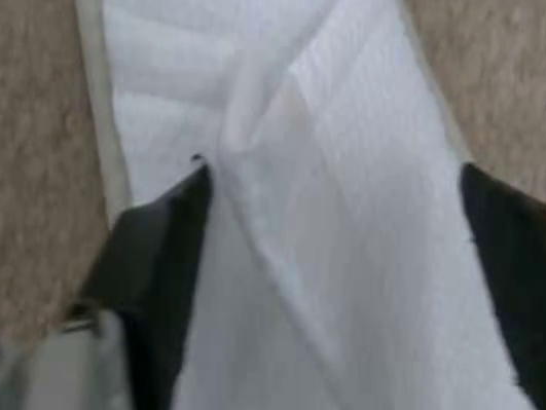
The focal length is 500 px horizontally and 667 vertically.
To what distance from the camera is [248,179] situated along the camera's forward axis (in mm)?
132

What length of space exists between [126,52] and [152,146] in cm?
2.2

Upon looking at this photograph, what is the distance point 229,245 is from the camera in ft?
0.446

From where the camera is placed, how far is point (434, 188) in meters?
0.149

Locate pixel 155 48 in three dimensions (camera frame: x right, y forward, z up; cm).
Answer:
(-3.3, 14.1, 3.3)

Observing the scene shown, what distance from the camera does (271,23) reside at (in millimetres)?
145

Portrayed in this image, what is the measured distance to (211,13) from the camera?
0.468 feet

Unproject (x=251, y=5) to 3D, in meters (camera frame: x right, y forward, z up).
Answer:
(-0.006, 0.144, 0.044)

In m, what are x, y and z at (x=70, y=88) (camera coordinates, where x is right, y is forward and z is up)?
(-0.055, 0.137, 0.024)

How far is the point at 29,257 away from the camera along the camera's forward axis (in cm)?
13.0

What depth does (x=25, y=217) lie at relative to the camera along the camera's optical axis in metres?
0.130

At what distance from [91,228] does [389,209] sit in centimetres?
8.4

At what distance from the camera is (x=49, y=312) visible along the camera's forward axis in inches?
5.10

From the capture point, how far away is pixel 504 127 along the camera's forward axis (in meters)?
0.162

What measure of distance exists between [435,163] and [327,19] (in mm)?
47

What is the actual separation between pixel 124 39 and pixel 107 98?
0.044 feet

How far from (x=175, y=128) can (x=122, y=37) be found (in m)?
0.025

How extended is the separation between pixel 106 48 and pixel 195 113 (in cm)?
2.9
